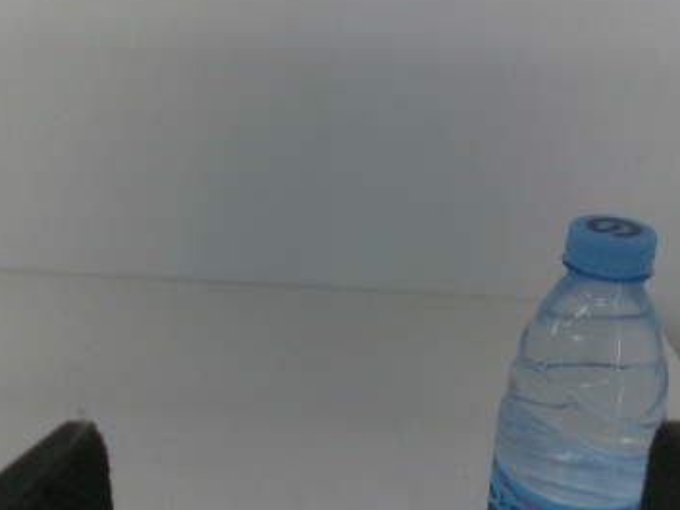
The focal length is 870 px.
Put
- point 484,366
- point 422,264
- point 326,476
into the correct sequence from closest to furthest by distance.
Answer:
1. point 326,476
2. point 484,366
3. point 422,264

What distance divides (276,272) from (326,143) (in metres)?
0.108

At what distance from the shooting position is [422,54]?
1.920ft

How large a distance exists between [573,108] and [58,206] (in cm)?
37.4

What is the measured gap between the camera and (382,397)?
0.517 m

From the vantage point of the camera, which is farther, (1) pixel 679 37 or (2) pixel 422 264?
(2) pixel 422 264

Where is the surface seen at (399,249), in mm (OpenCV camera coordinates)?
(44, -4, 642)

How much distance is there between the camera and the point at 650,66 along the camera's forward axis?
58.2 centimetres

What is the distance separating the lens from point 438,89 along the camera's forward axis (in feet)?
1.949

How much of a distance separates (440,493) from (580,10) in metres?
0.327

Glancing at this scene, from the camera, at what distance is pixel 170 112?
23.94 inches

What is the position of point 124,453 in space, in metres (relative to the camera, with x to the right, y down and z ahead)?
(-0.112, 0.103, 0.451)

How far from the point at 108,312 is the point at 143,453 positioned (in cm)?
17.2

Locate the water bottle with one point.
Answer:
(582, 414)

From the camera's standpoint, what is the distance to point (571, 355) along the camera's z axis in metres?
0.327

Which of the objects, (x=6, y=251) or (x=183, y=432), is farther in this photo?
(x=6, y=251)

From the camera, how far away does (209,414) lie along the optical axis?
1.601ft

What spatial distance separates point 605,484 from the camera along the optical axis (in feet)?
1.092
